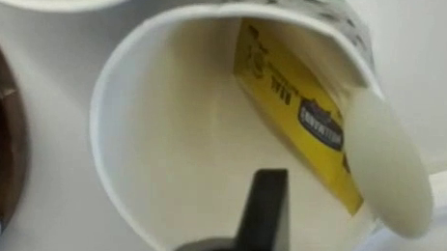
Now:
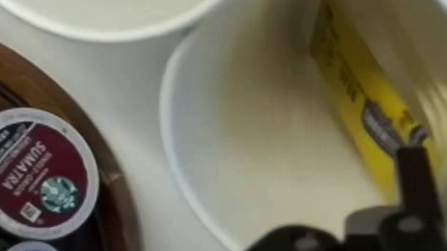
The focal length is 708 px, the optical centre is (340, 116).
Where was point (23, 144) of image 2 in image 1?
out of view
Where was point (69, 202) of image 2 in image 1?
out of view
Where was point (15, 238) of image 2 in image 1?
out of view
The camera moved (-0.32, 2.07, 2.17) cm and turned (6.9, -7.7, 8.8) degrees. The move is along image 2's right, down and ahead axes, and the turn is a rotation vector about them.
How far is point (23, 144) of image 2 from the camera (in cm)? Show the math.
In image 1: out of view, so can't triangulate
Depth: about 25.9 cm
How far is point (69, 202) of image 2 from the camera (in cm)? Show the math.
In image 1: out of view, so can't triangulate
Depth: about 26.5 cm
